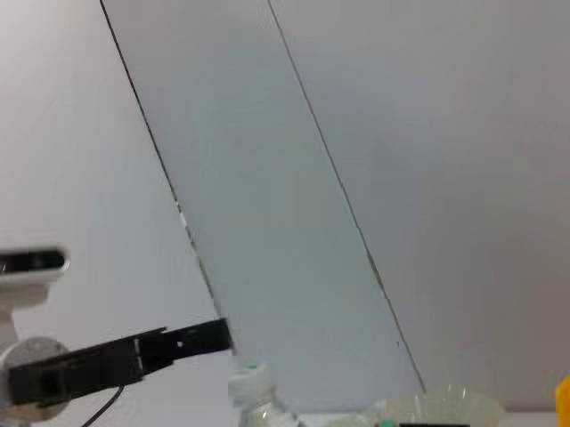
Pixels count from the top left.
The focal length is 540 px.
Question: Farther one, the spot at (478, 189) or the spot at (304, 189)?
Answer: The spot at (304, 189)

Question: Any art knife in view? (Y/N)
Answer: N

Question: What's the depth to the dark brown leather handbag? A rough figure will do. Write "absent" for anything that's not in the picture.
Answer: absent

